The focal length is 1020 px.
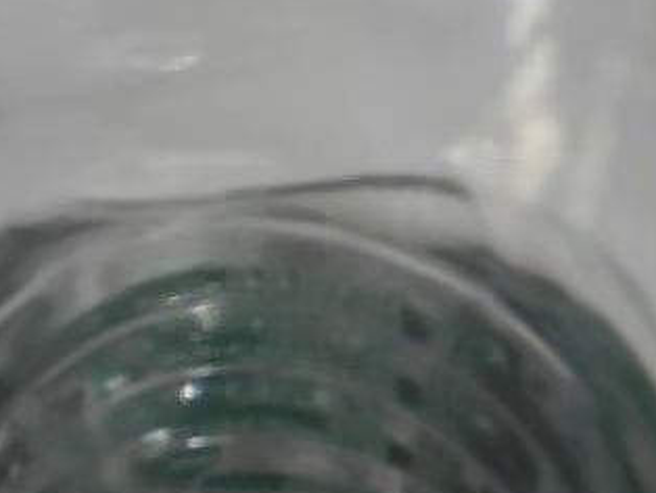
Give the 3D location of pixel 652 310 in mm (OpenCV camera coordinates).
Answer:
(82, 16, 275)

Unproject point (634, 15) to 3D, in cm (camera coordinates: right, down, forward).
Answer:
(12.6, -9.6, 43.6)

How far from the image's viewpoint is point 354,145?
32.9 centimetres

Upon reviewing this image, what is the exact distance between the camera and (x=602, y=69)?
15.45 inches

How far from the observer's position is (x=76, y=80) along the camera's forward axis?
0.343m

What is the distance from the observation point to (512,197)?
31.4cm

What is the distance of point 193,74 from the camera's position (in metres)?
0.355

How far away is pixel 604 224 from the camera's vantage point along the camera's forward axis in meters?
0.307

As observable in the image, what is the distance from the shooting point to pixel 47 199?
0.285 m

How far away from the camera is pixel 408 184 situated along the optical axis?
0.314 m

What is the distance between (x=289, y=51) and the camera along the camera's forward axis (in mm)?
378

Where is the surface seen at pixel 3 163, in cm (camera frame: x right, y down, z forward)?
(-9.6, -2.4, 29.7)
